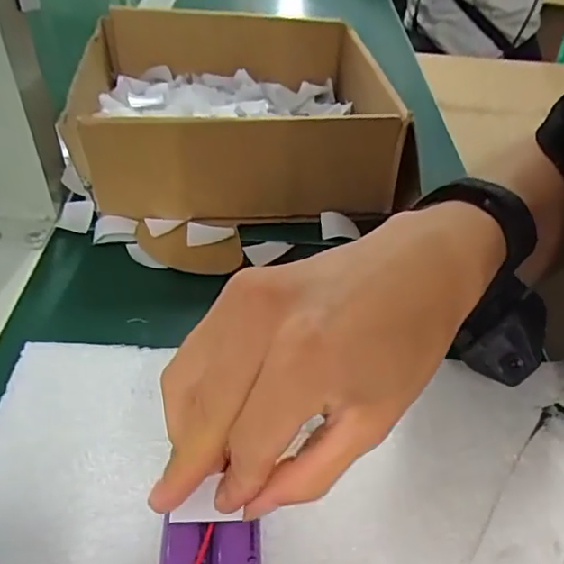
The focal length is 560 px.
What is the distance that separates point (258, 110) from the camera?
48.6 cm

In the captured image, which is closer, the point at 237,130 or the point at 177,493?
the point at 177,493

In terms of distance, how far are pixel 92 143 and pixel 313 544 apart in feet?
0.851

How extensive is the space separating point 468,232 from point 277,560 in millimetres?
152

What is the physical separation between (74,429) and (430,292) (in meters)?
0.167

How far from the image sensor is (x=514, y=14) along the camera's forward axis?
115.3 centimetres

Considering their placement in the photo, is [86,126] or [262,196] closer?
[86,126]

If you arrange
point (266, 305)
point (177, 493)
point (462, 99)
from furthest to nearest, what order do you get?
point (462, 99)
point (177, 493)
point (266, 305)

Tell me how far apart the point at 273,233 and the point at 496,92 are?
72.3 cm

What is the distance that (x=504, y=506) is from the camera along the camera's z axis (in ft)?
0.734

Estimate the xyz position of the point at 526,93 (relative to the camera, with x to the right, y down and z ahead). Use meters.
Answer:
(0.414, -0.313, 0.953)

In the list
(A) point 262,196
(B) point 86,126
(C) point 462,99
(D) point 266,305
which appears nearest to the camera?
(D) point 266,305

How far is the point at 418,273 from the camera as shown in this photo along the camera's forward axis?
19.9cm

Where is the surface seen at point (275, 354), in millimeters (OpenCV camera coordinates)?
(-2, 22, 161)

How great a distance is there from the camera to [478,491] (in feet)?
0.754

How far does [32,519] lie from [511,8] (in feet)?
4.113

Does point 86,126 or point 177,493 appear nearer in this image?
point 177,493

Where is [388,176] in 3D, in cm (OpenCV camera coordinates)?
(7.4, -7.0, 38.5)

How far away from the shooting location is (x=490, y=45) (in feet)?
3.865

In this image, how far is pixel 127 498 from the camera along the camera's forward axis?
0.225 meters

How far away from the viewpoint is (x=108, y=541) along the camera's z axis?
0.211 metres

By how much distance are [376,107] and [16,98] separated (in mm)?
344

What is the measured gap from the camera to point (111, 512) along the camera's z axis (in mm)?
221
